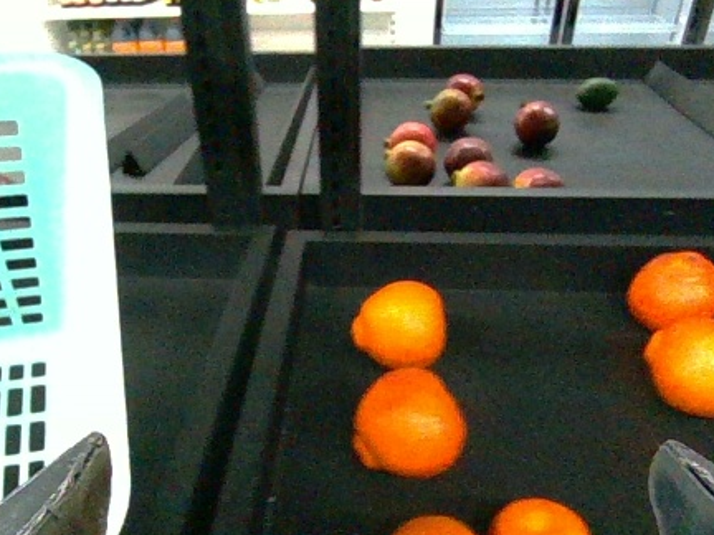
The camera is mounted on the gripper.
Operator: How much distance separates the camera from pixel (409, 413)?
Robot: Depth: 52.7 centimeters.
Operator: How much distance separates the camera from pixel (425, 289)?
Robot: Depth: 68.5 centimeters.
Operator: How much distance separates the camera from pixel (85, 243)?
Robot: Depth: 28.1 centimeters.
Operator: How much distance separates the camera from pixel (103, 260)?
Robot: Depth: 27.7 centimeters.
